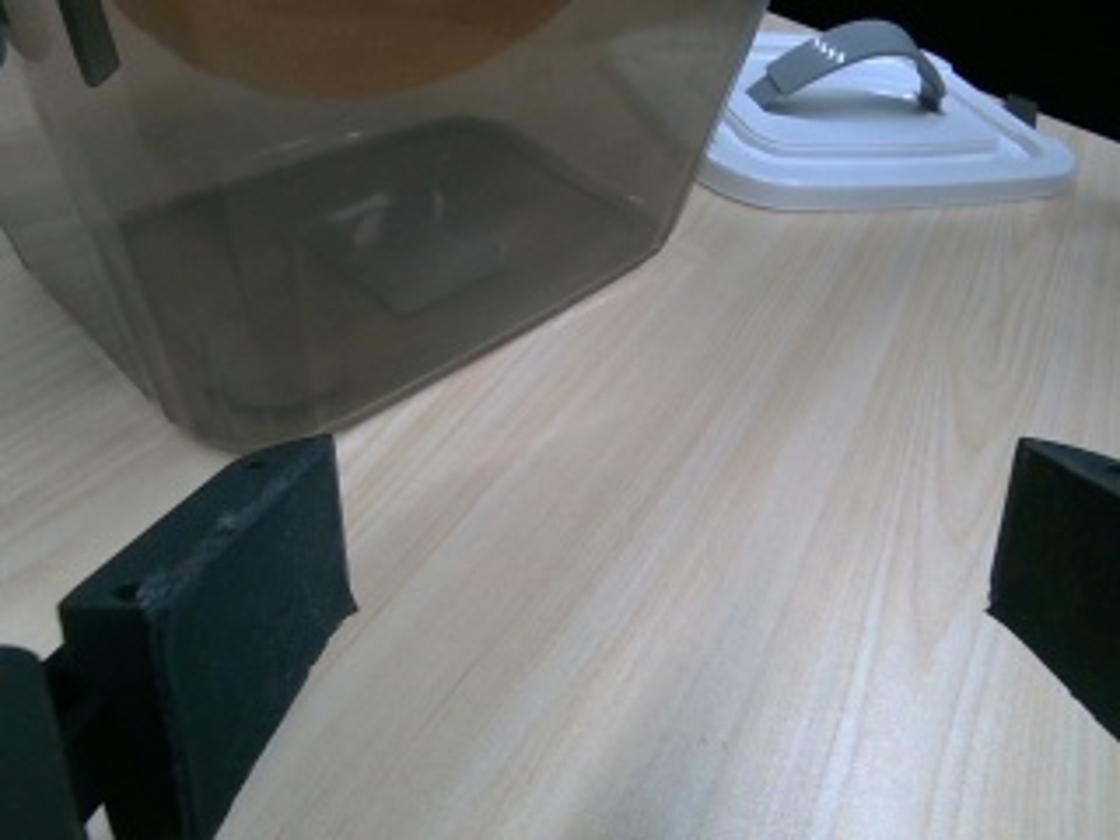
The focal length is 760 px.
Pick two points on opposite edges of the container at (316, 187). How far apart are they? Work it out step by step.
Real span ≈ 19.9 cm
Edges: (5, 225), (670, 225)
Span in the image = 670 − 5 = 665 px
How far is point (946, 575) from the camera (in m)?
0.212
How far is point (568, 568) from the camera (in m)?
0.192
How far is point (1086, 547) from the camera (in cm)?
7.9
